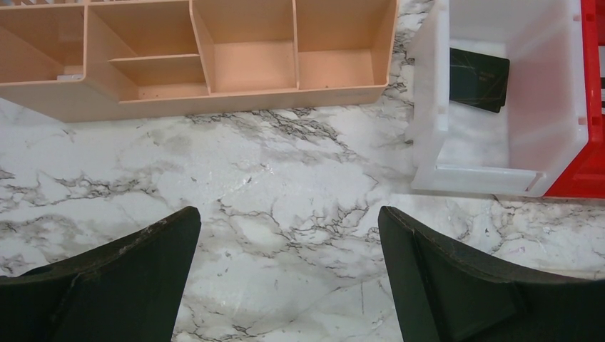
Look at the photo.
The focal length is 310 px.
If the two vertical halves of the frame changed places, would the black card near (477, 70) be found to the right of the centre line?
No.
Drag the black card near (477, 70) horizontally toward the nearest side edge of the frame. Which of its sides is at the front, right or left?
Right.
